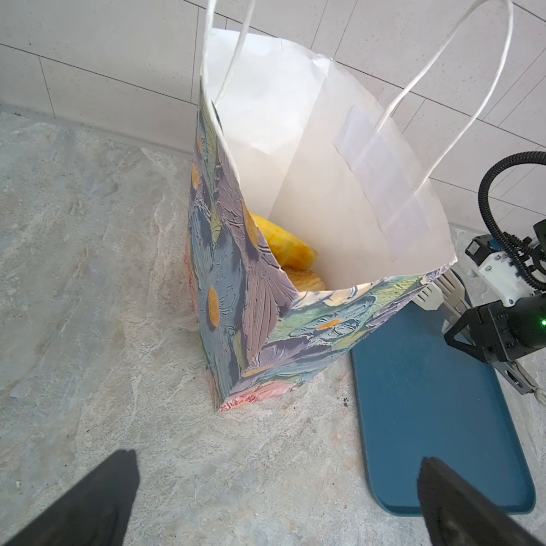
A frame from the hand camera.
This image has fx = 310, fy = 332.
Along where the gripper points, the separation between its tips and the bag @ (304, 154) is 30.3 centimetres.
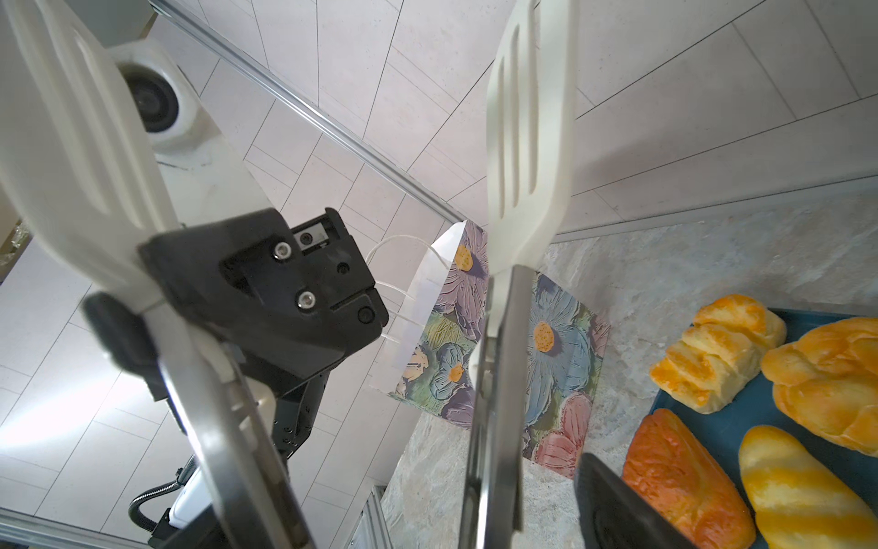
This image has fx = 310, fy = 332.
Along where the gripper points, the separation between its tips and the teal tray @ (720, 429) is 14.0 centimetres.
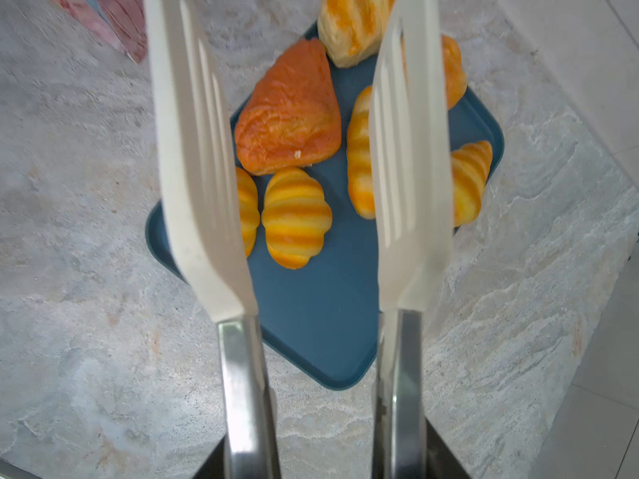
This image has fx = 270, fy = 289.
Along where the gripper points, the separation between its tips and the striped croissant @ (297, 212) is 17.7 centimetres.
